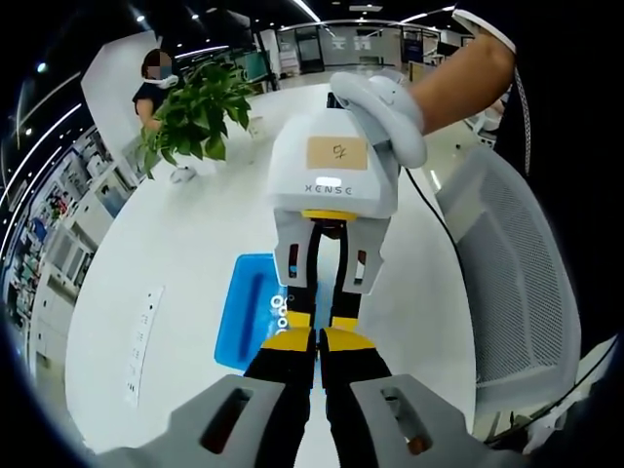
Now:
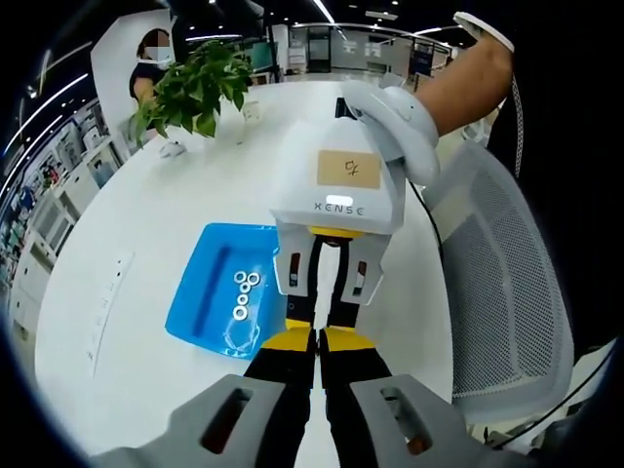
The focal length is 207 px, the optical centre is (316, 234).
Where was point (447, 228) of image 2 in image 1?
[460, 230]
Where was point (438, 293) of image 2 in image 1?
[457, 295]
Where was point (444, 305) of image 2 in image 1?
[463, 305]
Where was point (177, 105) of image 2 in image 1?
[183, 133]
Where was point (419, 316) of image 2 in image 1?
[442, 318]
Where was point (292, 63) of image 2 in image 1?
[284, 67]
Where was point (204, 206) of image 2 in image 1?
[227, 232]
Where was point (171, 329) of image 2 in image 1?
[219, 358]
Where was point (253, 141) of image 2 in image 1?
[263, 159]
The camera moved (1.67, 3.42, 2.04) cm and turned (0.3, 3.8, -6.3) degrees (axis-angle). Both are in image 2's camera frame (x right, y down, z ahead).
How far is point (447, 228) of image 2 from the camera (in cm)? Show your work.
Match in image 1: (460, 230)
Lens distortion: too large to triangulate
Depth by eye ≈ 34.5 cm
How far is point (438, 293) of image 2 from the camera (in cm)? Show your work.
Match in image 1: (457, 295)
Lens distortion: too large to triangulate
Depth by eye ≈ 25.3 cm
